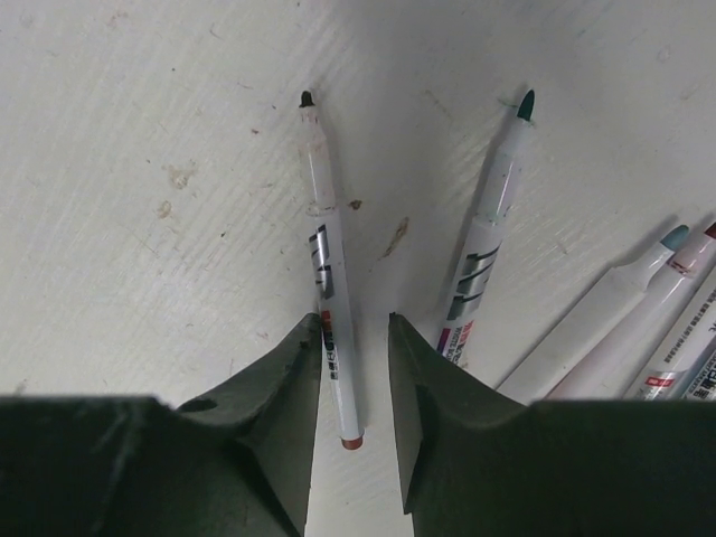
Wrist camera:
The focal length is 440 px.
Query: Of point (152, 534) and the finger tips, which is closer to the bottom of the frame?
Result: Point (152, 534)
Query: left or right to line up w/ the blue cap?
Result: Right
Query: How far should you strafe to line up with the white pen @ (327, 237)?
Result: 0.8 cm left
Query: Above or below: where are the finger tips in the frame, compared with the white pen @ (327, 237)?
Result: Below
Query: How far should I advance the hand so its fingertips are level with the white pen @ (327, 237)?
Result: Approx. 1.1 cm
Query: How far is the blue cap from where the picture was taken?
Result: Approx. 12.2 cm
